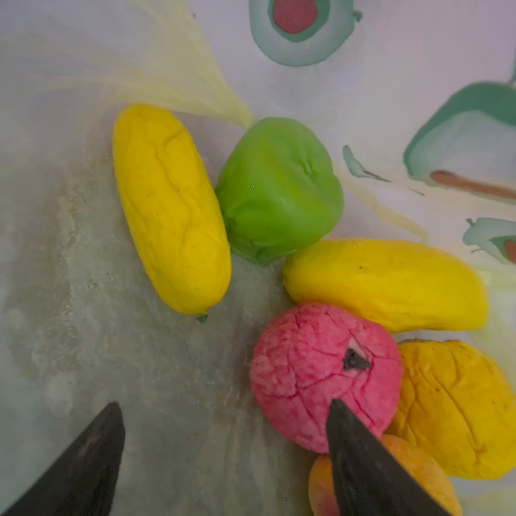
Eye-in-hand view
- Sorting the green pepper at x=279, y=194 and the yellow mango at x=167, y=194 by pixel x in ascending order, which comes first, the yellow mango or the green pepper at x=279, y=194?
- the yellow mango
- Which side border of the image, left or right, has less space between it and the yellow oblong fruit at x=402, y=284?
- right
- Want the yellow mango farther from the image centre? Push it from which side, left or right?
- right
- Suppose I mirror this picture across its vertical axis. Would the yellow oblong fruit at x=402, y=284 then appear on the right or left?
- left
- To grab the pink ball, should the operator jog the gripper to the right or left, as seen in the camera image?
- right
